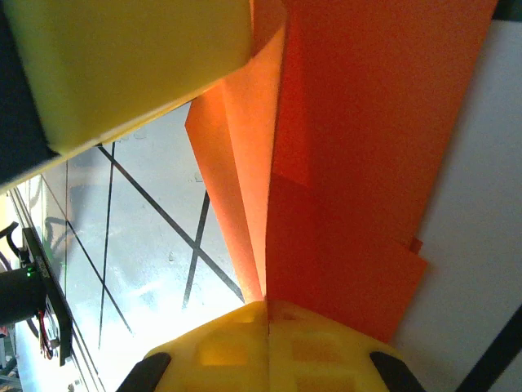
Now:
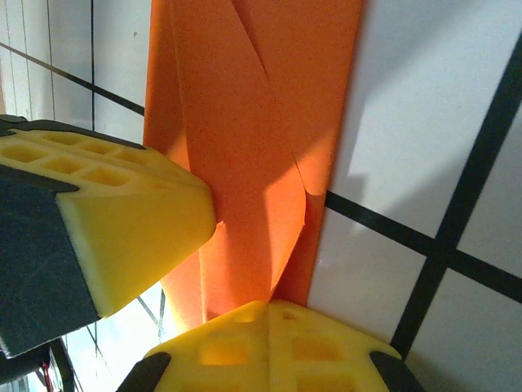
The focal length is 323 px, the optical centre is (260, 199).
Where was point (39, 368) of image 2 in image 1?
[33, 316]
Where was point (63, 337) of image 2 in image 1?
[61, 282]
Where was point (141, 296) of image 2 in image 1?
[172, 216]
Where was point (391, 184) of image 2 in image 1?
out of view
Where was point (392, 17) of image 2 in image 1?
out of view
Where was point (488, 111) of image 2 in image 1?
out of view
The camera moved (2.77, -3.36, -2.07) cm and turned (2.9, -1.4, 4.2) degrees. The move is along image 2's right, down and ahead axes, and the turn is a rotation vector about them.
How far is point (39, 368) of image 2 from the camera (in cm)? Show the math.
Same point in image 1: (33, 316)
Lens distortion: small
With the camera's turn undone = (33, 316) rotated by (-2.9, 1.4, -4.2) degrees = (50, 349)
Parallax in y = 349 - 368 = -19 px
Pixels from centre = 349 - 199 = 150 px
Depth = (focal length · move down - pixels from centre · move ahead) / parallax = (323 · (-3.36) - 150 · (-2.07)) / (-19) = (-1085.28 - (-310.5)) / (-19) = -774.78 / (-19) = 40.8 cm
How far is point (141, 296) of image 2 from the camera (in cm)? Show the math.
Same point in image 1: (172, 216)
Lens distortion: small
With the camera's turn undone = (172, 216) rotated by (-2.9, 1.4, -4.2) degrees = (182, 238)
Parallax in y = 238 - 296 = -58 px
Pixels from centre = 238 - 199 = 39 px
Depth = (focal length · move down - pixels from centre · move ahead) / parallax = (323 · (-3.36) - 39 · (-2.07)) / (-58) = (-1085.28 - (-80.73)) / (-58) = -1004.55 / (-58) = 17.3 cm
